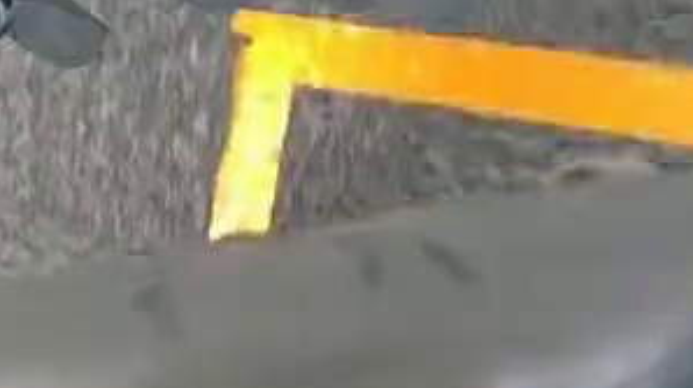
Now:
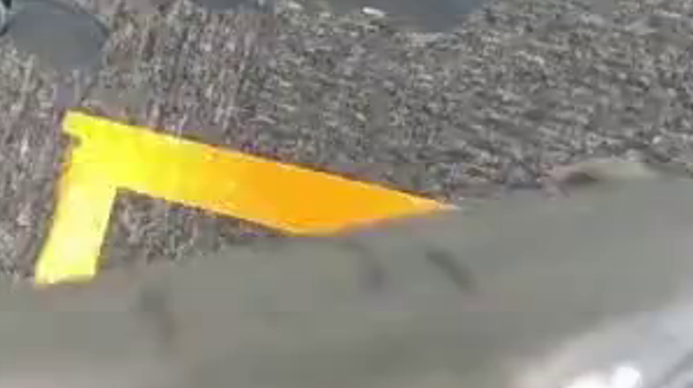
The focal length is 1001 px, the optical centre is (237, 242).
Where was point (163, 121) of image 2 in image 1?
[339, 10]
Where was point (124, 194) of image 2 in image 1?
[302, 91]
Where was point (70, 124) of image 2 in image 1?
[240, 22]
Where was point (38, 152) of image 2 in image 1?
[209, 56]
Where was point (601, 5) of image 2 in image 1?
out of view
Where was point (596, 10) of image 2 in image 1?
out of view
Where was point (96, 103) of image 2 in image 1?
out of view
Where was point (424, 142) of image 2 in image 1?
out of view
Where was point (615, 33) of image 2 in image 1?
out of view
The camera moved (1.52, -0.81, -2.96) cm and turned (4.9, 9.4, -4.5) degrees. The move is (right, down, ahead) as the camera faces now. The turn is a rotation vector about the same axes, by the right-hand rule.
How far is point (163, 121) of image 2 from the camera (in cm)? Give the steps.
Same point in image 1: (339, 10)
Lens distortion: small
Corrected for the turn = (339, 10) rotated by (-4.9, -9.4, 4.5) degrees = (188, 102)
Shift in x = 188 − 163 = 25 px
Pixels from centre = 188 − 237 = -49 px
Depth = (focal length × move right − pixels from centre × move ahead) / shift = (1001 × 1.52 − (-49) × (-2.96)) / 25 = (1521.52 − 145.04) / 25 = 1376.48 / 25 = 55.1 cm
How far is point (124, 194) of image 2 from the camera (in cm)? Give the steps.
Same point in image 1: (302, 91)
Lens distortion: small
Corrected for the turn = (302, 91) rotated by (-4.9, -9.4, 4.5) degrees = (146, 177)
Shift in x = 146 − 124 = 22 px
Pixels from centre = 146 − 237 = -91 px
Depth = (focal length × move right − pixels from centre × move ahead) / shift = (1001 × 1.52 − (-91) × (-2.96)) / 22 = (1521.52 − 269.36) / 22 = 1252.16 / 22 = 56.9 cm
